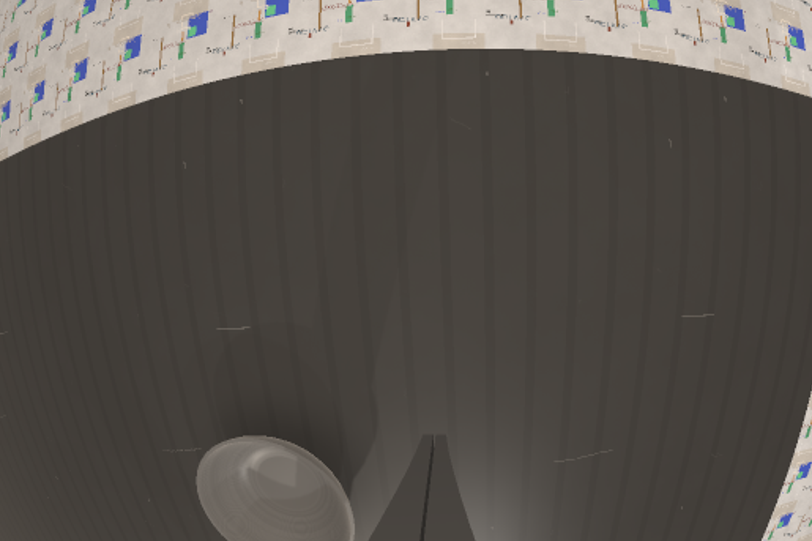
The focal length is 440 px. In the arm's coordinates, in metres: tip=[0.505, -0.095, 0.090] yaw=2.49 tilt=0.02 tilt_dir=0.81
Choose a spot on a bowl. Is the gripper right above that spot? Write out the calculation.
Bowl: at (276, 503)
Going straight down, the gripper lands at: (446, 330)
Gap right in the picture ≈ -0.160 m
Gap up in the picture ≈ -0.163 m
Picture right, in the arm's axes = (cos(yaw), sin(yaw)) = (cos(2.49), sin(2.49)) = (-0.795, 0.606)
Picture up, in the arm's axes = (-sin(yaw), cos(yaw)) = (-0.606, -0.795)
Move = gap right × picture right + gap up × picture up = -0.160 × (-0.795, 0.606) + (-0.163) × (-0.606, -0.795) = (0.226, 0.033) m
Goal = tip + move = (0.505, -0.095) + (0.226, 0.033) = (0.731, -0.062) m
Distance to move = √(0.226² + 0.033²) = 0.228 m
Lined up (within 0.02 m)? 0.228 ≥ 0.02, so no
